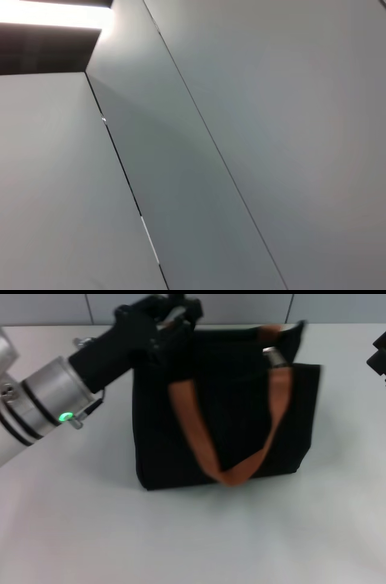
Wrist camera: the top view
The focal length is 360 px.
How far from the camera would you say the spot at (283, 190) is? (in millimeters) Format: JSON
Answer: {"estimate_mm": 661}
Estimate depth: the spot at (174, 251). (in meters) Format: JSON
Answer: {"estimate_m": 0.966}
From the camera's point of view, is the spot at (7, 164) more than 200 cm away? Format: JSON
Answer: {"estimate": false}
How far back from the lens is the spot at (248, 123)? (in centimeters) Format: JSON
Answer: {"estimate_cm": 70.7}
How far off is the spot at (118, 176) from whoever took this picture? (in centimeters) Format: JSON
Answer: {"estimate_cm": 111.6}
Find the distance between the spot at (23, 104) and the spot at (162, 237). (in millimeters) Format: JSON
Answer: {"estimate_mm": 570}
